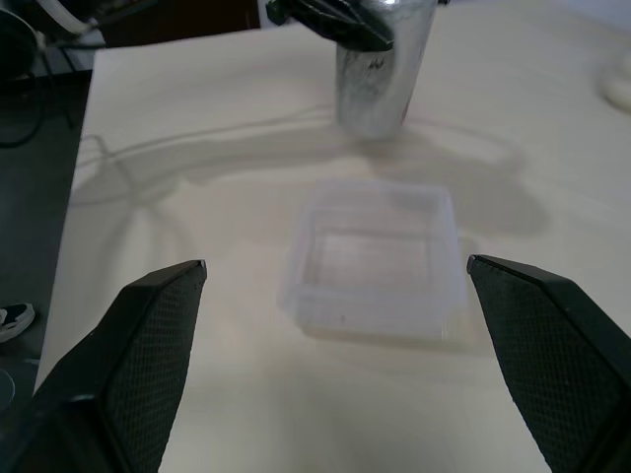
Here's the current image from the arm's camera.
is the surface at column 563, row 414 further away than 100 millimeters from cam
No
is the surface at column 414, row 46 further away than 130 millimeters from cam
Yes
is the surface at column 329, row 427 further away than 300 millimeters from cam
No
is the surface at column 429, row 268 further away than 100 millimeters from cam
Yes
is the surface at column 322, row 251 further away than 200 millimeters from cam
Yes
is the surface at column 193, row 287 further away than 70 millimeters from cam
Yes
